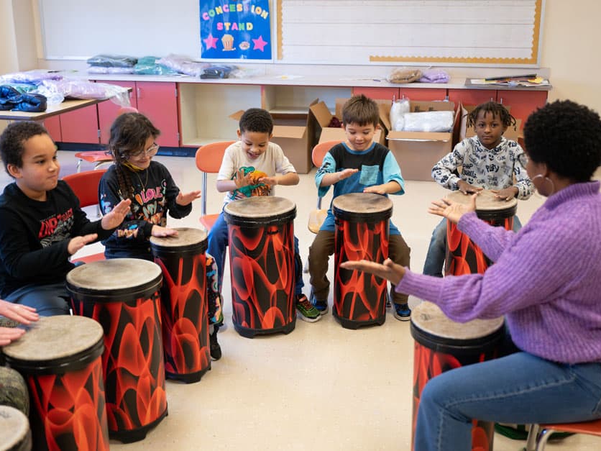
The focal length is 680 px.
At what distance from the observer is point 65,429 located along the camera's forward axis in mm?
1896

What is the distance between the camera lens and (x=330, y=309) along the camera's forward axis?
11.0 ft

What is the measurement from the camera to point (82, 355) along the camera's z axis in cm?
186

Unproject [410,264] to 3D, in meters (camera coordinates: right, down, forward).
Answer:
(0.64, 0.22, 3.90)

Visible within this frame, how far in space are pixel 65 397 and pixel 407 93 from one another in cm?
468

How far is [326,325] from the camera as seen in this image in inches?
126

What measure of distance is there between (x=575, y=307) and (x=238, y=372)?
1543mm

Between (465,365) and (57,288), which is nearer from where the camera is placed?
(465,365)

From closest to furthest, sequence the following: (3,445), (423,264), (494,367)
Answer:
(3,445), (494,367), (423,264)

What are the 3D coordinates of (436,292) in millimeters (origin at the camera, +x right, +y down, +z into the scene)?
(347, 171, 1735)

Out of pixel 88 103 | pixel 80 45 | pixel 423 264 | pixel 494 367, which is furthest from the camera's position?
pixel 80 45

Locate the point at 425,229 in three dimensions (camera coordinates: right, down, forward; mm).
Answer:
(833, 24, 4494)

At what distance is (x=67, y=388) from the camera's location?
6.13 feet

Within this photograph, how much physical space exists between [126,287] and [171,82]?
4.46 m

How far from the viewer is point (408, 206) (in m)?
5.00

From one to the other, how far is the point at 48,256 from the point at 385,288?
1540 mm

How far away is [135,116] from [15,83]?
349 cm

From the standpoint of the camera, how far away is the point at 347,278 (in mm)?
3082

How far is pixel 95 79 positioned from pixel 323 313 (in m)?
4.06

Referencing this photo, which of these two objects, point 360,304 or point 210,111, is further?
point 210,111

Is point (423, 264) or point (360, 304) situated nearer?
point (360, 304)

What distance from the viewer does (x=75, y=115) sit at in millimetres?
6533

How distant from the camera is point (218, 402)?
258 centimetres
